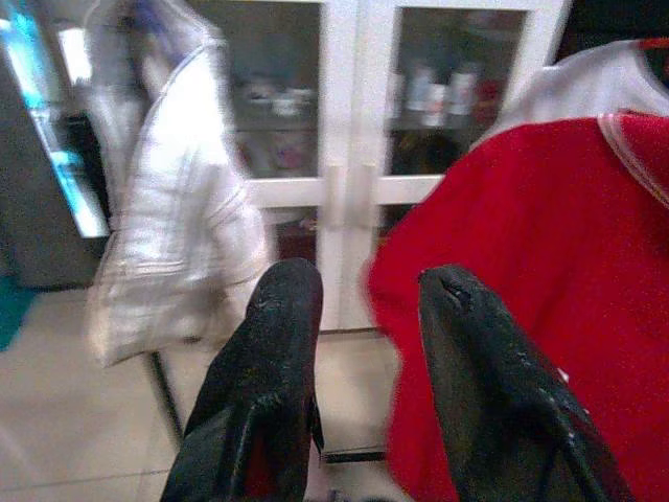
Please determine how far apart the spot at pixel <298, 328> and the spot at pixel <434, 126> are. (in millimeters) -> The actual distance between the spot at pixel <298, 328> and the spot at pixel <434, 126> is close to 895 mm.
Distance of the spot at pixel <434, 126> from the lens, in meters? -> The estimated depth of the spot at pixel <434, 126> from the camera is 0.897 m.
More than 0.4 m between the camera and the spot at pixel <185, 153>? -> no
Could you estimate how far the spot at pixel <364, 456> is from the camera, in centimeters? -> The depth of the spot at pixel <364, 456> is 88.3 cm.
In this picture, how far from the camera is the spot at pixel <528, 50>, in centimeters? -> The camera sees the spot at pixel <528, 50> at a depth of 79.7 cm.
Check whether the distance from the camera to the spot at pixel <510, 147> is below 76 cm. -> yes
